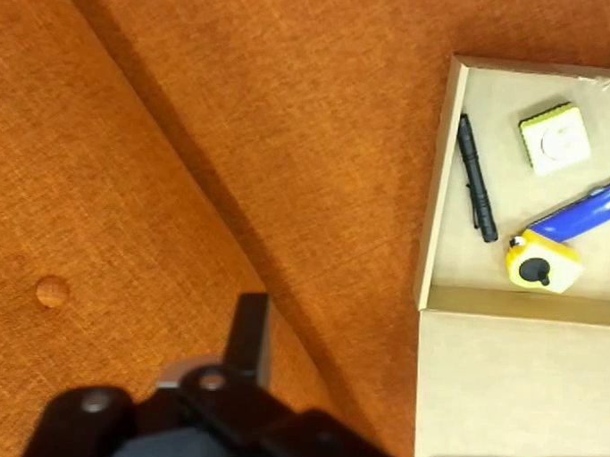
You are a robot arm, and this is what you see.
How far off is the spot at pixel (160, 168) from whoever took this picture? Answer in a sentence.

It's roughly 595 mm from the lens.

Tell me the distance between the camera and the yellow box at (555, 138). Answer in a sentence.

It's roughly 590 mm from the lens.

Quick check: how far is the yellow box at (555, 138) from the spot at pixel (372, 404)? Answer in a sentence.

They're about 377 mm apart.

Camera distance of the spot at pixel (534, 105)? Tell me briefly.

606 mm or so.

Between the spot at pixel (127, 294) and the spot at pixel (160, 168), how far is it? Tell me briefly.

Roughly 130 mm in a straight line.

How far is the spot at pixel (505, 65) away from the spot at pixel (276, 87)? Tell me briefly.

approx 215 mm

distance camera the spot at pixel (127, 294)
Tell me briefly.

Roughly 521 mm.

